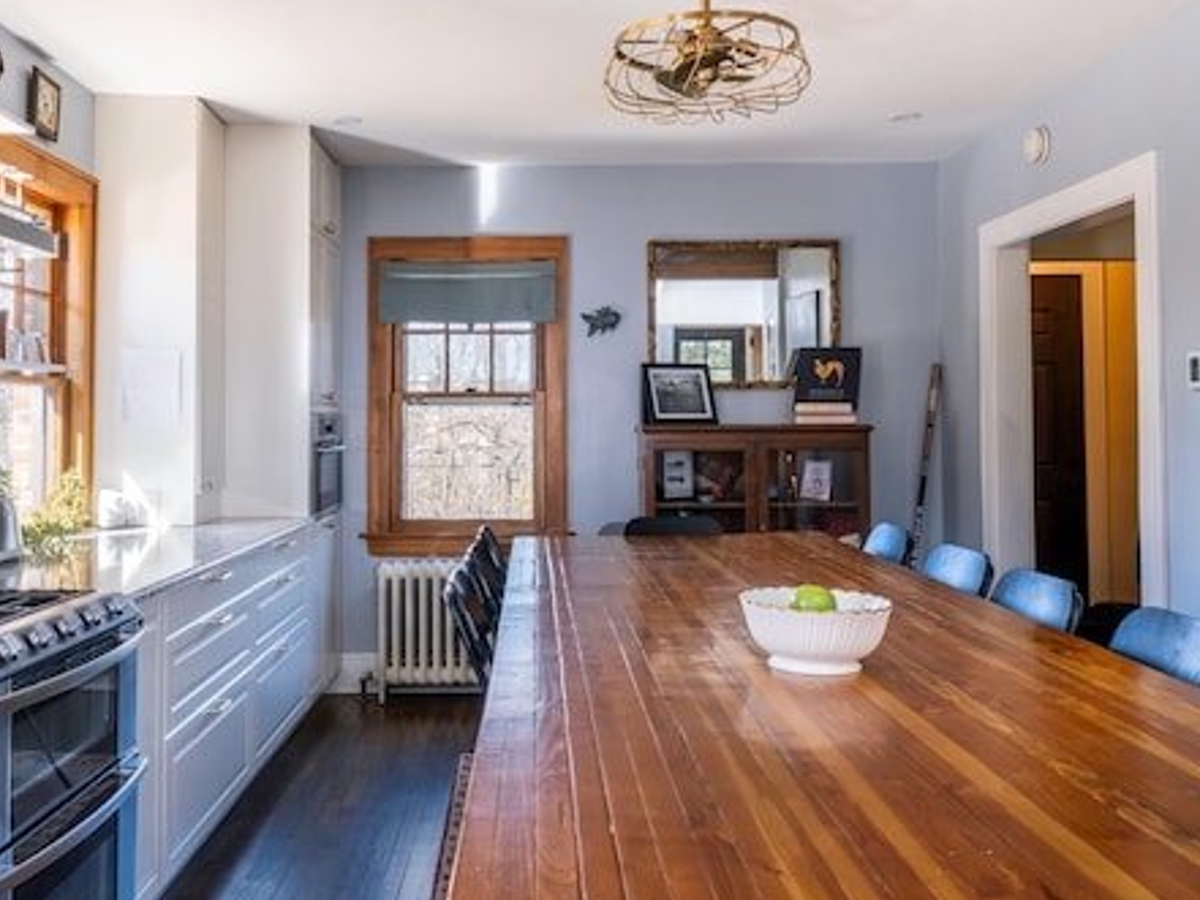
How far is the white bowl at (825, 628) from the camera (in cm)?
186.1
